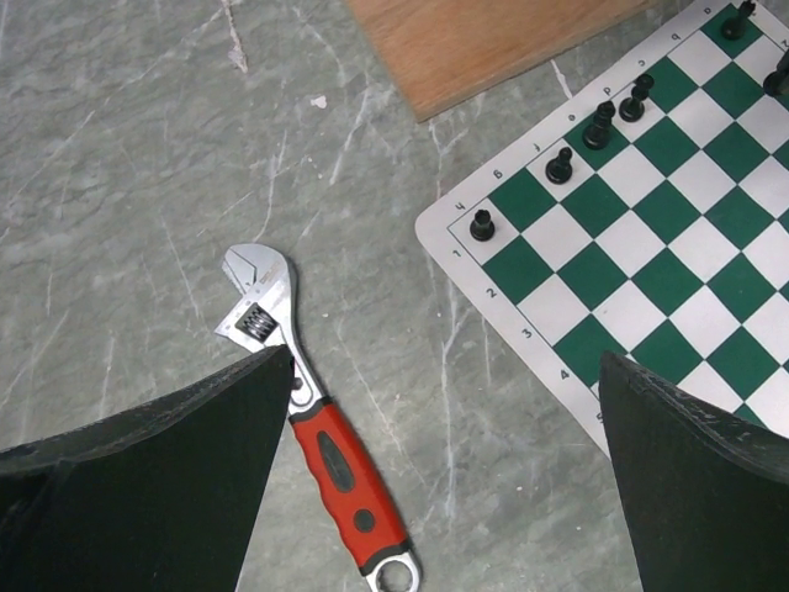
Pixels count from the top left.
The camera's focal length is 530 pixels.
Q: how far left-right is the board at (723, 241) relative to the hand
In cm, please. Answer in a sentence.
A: The left-right offset of the board at (723, 241) with respect to the end effector is 18.7cm to the right.
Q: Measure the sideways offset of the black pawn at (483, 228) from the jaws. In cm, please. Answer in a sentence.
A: Laterally, the black pawn at (483, 228) lies away from the gripper tips by 1.7cm to the right.
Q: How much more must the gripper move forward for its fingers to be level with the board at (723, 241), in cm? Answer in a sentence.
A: To be level with the board at (723, 241), the gripper must still advance 19.2cm.
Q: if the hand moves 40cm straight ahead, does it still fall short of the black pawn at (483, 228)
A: no
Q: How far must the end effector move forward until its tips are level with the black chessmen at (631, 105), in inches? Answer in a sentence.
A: Along where the gripper points, the separation between its tips and the black chessmen at (631, 105) is 11.0in.
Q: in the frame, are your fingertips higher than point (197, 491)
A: Yes.
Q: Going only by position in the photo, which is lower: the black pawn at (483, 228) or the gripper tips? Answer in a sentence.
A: The gripper tips are lower in the photo.
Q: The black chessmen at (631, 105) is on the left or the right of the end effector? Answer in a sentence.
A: Aligning the TCP with the black chessmen at (631, 105) requires a shift to the right.
